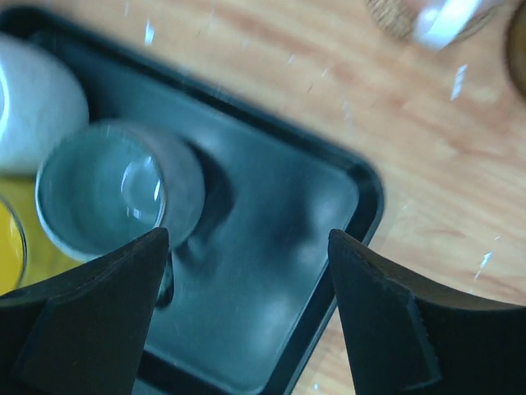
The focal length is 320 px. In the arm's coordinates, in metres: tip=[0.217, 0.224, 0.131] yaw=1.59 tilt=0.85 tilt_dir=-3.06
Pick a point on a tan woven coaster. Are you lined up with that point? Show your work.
Tan woven coaster: pixel (393, 16)
Where the gripper would land if it went straight down: (262, 216)
Gap right in the image ≈ 0.102 m
Gap up in the image ≈ 0.157 m
Image right, in the arm's axes = (cos(yaw), sin(yaw)) = (cos(1.59), sin(1.59)) = (-0.019, 1.000)
Image up, in the arm's axes = (-sin(yaw), cos(yaw)) = (-1.000, -0.019)
Move = gap right × image right + gap up × image up = 0.102 × (-0.019, 1.000) + 0.157 × (-1.000, -0.019) = (-0.159, 0.099) m
New position = tip + move = (0.217, 0.224) + (-0.159, 0.099) = (0.058, 0.323) m
Distance to move = √((-0.159)² + 0.099²) = 0.187 m
Lined up (within 0.02 m)? 0.187 ≥ 0.02, so no
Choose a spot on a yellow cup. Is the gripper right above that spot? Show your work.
Yellow cup: pixel (29, 258)
Where the gripper would land if it went straight down: (262, 216)
Gap right in the image ≈ -0.137 m
Gap up in the image ≈ -0.020 m
Image right, in the arm's axes = (cos(yaw), sin(yaw)) = (cos(1.59), sin(1.59)) = (-0.019, 1.000)
Image up, in the arm's axes = (-sin(yaw), cos(yaw)) = (-1.000, -0.019)
Move = gap right × image right + gap up × image up = -0.137 × (-0.019, 1.000) + (-0.020) × (-1.000, -0.019) = (0.023, -0.137) m
New position = tip + move = (0.217, 0.224) + (0.023, -0.137) = (0.240, 0.087) m
Distance to move = √(0.023² + (-0.137)²) = 0.139 m
Lined up (within 0.02 m)? 0.139 ≥ 0.02, so no
